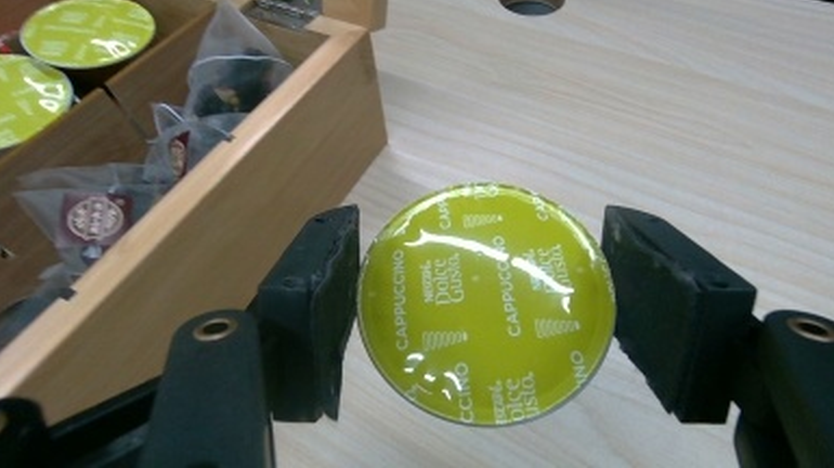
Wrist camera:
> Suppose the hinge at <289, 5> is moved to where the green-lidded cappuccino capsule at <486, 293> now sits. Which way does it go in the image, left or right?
right
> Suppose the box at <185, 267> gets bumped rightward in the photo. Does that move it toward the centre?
yes
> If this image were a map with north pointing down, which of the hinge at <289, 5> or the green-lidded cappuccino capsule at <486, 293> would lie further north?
the green-lidded cappuccino capsule
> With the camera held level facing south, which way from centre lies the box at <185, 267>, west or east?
east
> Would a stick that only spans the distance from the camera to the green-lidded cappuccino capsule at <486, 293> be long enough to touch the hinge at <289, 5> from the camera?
no
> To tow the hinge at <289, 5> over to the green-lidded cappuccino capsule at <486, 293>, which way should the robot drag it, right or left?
right
